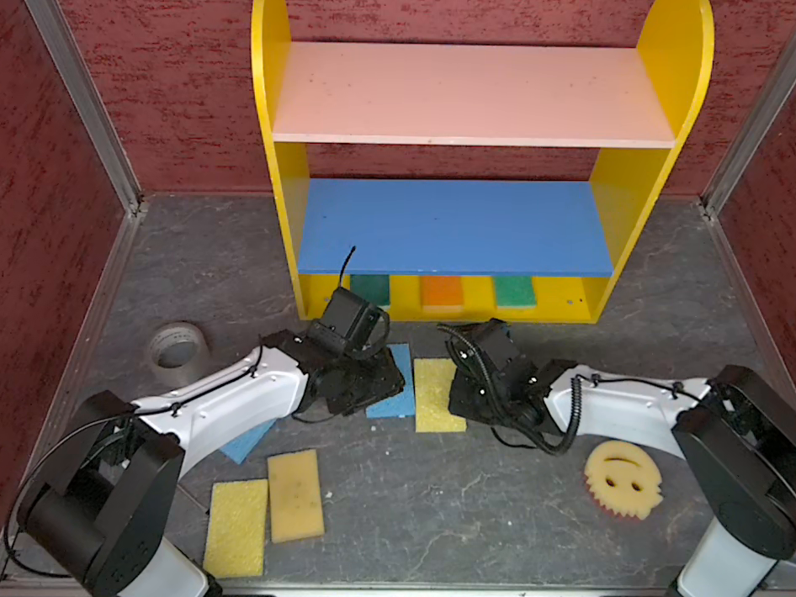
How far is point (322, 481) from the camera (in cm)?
86.7
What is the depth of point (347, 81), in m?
0.805
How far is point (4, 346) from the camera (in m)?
0.872
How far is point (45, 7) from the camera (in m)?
0.938
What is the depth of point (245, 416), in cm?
56.1
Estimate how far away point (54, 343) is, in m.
1.007
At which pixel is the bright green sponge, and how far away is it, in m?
(513, 292), 1.056 m
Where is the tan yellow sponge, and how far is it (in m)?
(294, 486), 0.849 m
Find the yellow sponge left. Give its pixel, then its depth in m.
(236, 530), 0.818 m
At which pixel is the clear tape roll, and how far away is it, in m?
(173, 346), 1.008 m
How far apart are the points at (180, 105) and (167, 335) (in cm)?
41.7
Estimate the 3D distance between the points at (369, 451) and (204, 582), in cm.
31.3
